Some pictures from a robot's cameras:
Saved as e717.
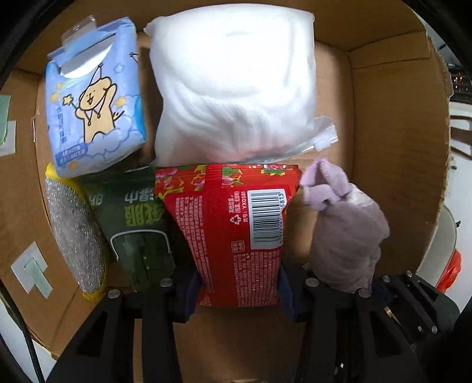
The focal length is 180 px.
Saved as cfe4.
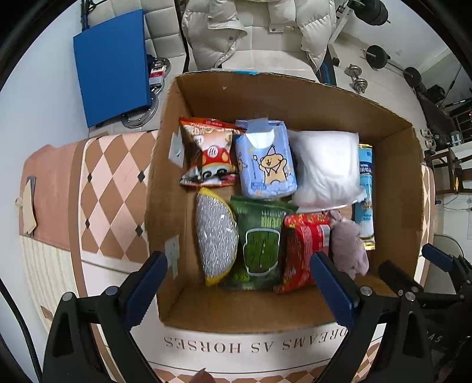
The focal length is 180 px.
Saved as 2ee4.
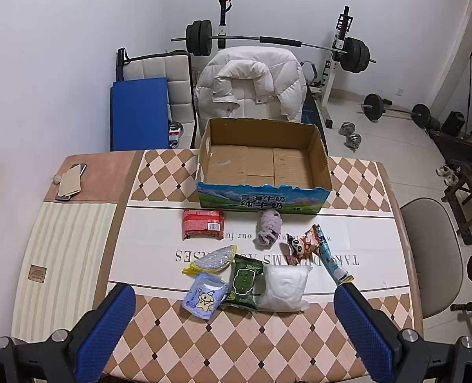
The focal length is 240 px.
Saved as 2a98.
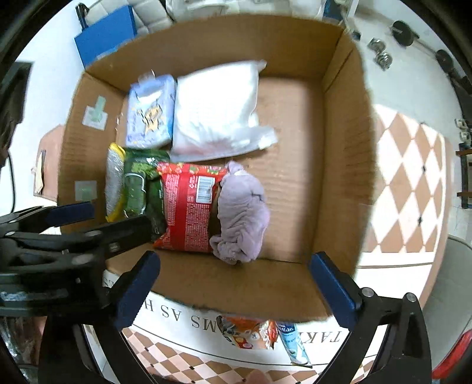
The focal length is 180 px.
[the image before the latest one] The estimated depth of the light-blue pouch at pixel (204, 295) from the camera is 0.47 m.
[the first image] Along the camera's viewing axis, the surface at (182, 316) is 0.06 m out.
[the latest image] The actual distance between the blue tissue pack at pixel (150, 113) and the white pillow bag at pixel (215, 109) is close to 0.09 m.
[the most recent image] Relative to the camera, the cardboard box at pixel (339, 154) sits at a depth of 0.14 m.
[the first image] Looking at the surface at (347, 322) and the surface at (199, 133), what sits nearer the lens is the surface at (347, 322).
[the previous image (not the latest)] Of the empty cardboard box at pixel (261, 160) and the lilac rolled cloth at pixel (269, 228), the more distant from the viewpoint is the empty cardboard box.
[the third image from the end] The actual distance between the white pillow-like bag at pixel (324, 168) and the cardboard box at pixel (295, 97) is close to 0.09 m.
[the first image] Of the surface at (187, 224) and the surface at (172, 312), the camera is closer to the surface at (172, 312).
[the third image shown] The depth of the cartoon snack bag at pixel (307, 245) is 0.57 m.
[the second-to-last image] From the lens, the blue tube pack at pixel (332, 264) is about 0.54 m away.
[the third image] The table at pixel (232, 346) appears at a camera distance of 0.43 m.
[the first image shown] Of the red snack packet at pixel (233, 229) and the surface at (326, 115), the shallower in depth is the red snack packet at pixel (233, 229).
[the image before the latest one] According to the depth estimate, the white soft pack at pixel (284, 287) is 0.48 m from the camera.
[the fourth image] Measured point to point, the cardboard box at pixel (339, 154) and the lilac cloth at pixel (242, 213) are 0.11 m apart.
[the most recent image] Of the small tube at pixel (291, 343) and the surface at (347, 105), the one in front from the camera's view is the surface at (347, 105).
